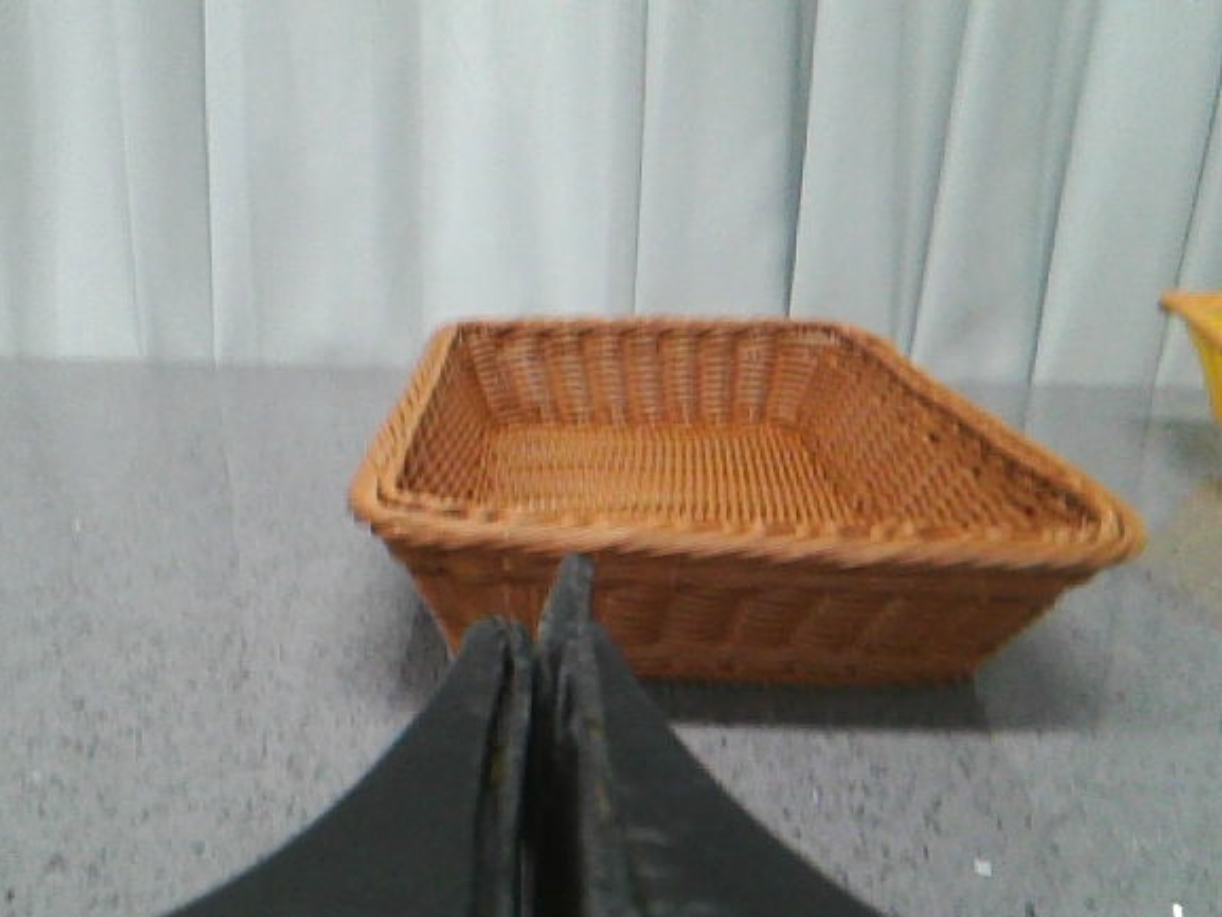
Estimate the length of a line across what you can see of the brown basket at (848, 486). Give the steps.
True size ≈ 24.1 cm
Edge pixels: (352, 489), (1129, 509)
Apparent size = √((1129 - 352)² + (509 - 489)²) = 777 px
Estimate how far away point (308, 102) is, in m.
0.734
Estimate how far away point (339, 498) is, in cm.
51.5
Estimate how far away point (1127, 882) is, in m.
0.259
